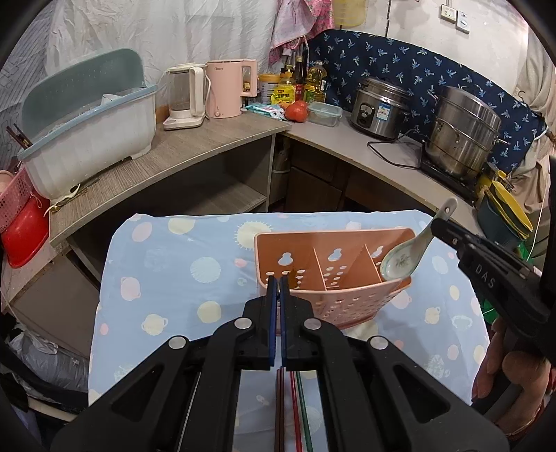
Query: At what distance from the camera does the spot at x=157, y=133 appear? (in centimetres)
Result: 58.3 centimetres.
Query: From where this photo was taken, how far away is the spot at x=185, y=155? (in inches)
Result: 19.0 inches.
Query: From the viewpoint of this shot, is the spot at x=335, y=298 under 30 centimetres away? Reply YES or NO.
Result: YES.
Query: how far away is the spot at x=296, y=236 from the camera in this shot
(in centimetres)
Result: 21.3 centimetres.
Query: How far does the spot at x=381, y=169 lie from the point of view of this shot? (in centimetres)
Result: 60.2 centimetres.
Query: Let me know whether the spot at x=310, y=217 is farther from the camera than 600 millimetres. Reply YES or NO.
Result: NO.
